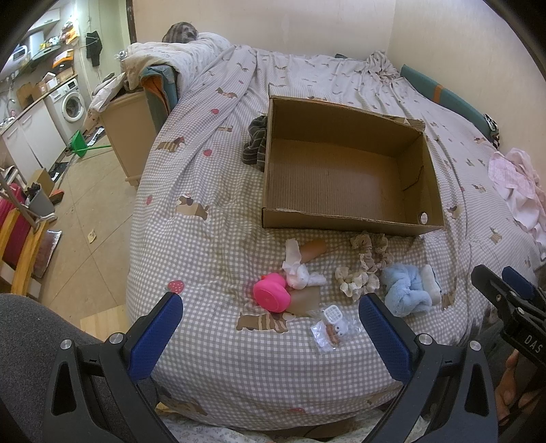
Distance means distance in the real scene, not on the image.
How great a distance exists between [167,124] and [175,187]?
0.266 meters

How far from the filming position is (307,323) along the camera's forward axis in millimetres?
233

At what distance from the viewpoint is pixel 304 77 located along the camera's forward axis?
0.790 m

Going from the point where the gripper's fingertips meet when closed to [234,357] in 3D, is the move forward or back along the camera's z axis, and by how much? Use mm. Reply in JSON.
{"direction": "forward", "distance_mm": 67}

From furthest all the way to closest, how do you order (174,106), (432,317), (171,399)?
1. (174,106)
2. (432,317)
3. (171,399)

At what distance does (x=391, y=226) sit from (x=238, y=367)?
0.259 metres

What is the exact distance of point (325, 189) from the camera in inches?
13.68

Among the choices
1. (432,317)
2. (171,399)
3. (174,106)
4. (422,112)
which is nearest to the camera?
(171,399)

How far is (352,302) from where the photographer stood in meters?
0.253

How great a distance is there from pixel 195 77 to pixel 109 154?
4.187ft

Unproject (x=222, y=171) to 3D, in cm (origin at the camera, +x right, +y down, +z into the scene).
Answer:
(-9.3, -11.8, 38.8)

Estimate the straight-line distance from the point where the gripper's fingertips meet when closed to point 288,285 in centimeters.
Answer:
13.0

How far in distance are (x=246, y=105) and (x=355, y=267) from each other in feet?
1.896

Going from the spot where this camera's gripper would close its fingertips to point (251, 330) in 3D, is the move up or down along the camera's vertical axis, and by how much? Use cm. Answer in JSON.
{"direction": "down", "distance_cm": 7.7}

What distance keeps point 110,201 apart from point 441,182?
1.520 meters

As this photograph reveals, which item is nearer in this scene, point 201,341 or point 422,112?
point 201,341

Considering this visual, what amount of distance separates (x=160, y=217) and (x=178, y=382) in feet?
0.844

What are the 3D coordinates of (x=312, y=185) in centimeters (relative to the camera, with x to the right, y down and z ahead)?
(7.1, -8.0, 34.9)

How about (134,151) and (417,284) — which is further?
(134,151)

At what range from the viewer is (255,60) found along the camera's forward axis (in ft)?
2.632

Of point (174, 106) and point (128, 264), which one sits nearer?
point (174, 106)

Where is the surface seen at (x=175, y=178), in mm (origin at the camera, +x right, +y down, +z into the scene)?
(-178, -101, 358)

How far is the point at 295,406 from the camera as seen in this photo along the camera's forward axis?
7.13 inches

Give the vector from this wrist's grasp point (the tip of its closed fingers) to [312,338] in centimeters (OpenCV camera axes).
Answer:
(4.8, 8.9, 8.8)

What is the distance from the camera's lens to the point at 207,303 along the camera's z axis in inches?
9.61

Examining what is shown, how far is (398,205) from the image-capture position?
13.73 inches

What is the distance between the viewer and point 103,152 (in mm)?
1295
